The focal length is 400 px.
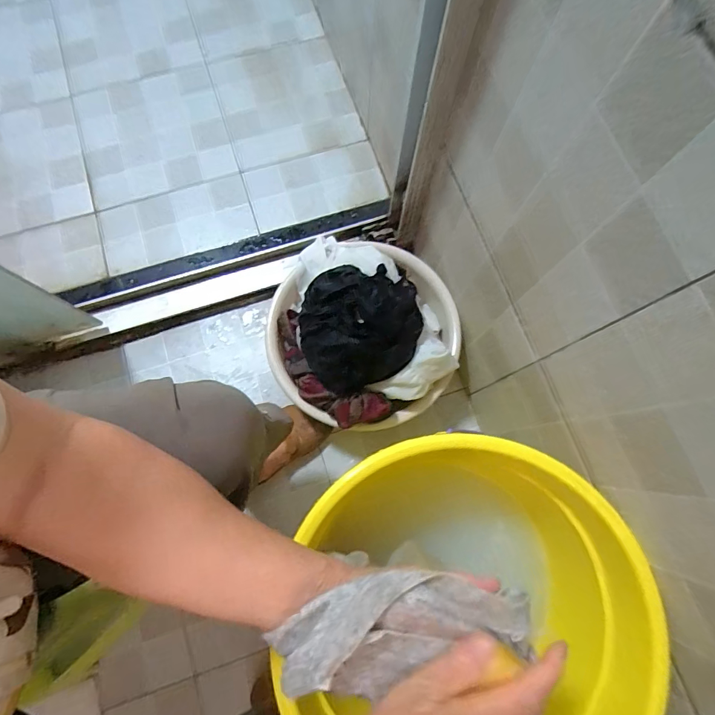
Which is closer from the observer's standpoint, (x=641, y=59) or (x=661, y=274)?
(x=641, y=59)

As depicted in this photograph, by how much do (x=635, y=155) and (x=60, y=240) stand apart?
3.012ft

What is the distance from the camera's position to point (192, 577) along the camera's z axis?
0.253 meters

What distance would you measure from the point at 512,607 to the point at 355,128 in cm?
90.3

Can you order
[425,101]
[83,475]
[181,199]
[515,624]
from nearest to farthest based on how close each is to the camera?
1. [83,475]
2. [515,624]
3. [425,101]
4. [181,199]

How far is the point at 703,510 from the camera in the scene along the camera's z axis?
12.43 inches

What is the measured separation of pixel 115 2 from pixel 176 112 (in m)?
0.263

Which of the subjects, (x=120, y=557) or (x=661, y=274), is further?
(x=661, y=274)

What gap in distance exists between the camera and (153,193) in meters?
0.830

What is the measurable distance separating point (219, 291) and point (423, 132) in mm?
456

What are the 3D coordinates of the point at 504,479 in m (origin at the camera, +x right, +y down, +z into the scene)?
(0.197, 0.163, 0.535)

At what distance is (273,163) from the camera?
859 millimetres

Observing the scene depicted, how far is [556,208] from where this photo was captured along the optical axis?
0.383 metres

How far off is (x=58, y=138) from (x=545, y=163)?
2.954 feet

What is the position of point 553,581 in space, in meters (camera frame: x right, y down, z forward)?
(0.265, 0.303, 0.542)

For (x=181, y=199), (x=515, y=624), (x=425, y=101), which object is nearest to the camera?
(x=515, y=624)

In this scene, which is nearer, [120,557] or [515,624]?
[120,557]

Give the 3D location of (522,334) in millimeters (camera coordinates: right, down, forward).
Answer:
(208, -29, 506)

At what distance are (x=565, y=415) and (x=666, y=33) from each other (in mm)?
353

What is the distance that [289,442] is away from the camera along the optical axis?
0.685 meters

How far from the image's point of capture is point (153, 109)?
2.848ft

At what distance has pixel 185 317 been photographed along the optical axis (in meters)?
0.779

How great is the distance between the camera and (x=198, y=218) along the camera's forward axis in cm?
81.6
